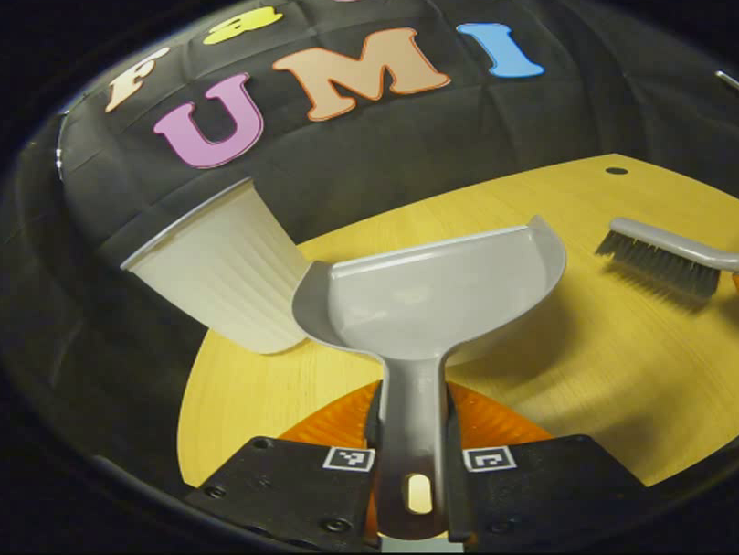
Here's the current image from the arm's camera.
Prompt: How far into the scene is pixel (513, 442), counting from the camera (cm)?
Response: Pixel (513, 442) sits about 7.3 centimetres away.

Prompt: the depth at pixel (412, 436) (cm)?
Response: It's about 10.1 centimetres away.

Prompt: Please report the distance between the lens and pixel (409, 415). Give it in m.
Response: Depth: 0.111 metres.

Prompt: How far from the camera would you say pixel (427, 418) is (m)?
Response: The depth is 0.108 metres.

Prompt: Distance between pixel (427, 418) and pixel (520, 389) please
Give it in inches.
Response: Just about 6.0 inches.

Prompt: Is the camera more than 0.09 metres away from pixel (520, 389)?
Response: Yes

